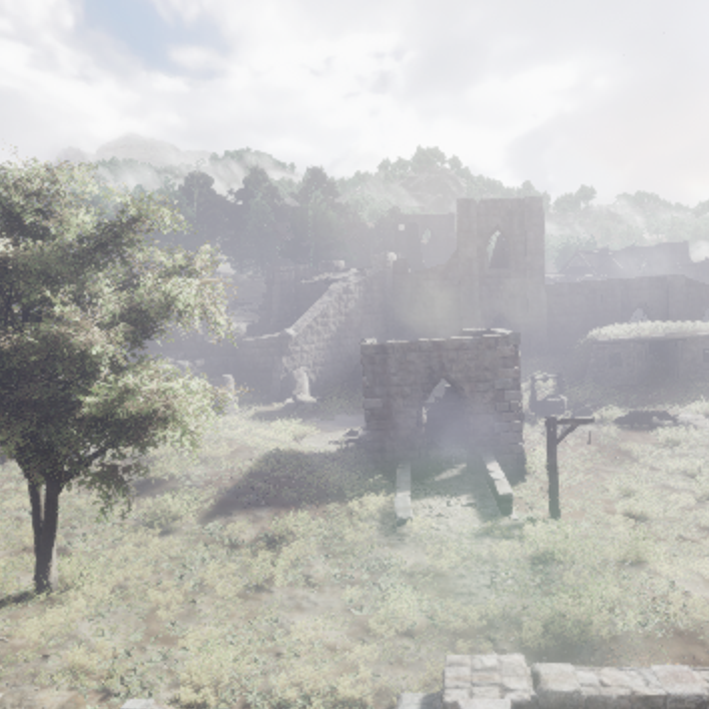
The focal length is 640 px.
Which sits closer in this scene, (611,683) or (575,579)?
(611,683)

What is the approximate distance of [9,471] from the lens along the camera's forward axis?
25.2 metres

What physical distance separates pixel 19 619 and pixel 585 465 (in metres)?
19.9

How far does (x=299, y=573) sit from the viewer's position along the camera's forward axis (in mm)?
16947

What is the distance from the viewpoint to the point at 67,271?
47.5 ft

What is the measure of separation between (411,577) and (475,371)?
9.93 m

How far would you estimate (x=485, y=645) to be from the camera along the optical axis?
1316 centimetres

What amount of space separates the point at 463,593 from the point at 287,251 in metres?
43.7

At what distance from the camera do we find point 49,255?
14232mm

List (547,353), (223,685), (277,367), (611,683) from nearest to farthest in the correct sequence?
(611,683) → (223,685) → (277,367) → (547,353)

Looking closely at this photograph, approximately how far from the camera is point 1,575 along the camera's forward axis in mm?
16805

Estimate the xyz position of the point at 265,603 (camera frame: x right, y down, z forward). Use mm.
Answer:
(-1986, 5946, 15610)

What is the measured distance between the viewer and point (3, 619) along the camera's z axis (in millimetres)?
14992

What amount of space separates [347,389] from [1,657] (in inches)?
1063

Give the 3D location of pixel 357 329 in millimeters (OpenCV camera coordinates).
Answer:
(504, -1568, 42175)

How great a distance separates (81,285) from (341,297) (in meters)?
26.7

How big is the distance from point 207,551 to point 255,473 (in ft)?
16.0

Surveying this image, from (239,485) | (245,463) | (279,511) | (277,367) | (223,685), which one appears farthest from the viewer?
(277,367)

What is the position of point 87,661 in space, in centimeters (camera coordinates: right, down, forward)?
(-509, 604, 1338)

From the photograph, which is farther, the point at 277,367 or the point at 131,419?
the point at 277,367

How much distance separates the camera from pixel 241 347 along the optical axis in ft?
132

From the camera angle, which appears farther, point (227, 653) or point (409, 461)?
point (409, 461)

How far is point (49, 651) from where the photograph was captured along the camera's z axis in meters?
13.9
